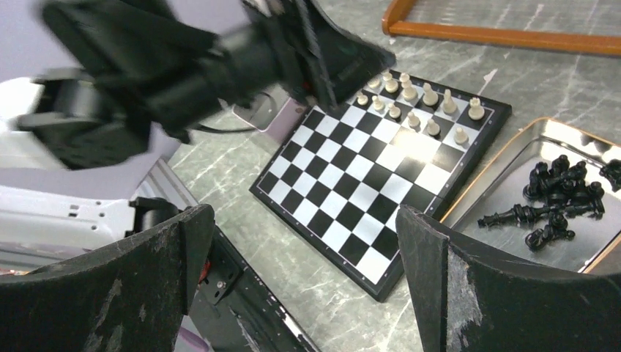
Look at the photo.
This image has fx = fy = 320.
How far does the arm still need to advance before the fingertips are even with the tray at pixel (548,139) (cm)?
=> About 17.5 cm.
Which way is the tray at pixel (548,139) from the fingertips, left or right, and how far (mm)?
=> From here, 264 mm right.
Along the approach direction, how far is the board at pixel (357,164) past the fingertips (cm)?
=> Something like 21.9 cm.
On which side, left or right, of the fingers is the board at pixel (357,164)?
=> Confirmed: right.
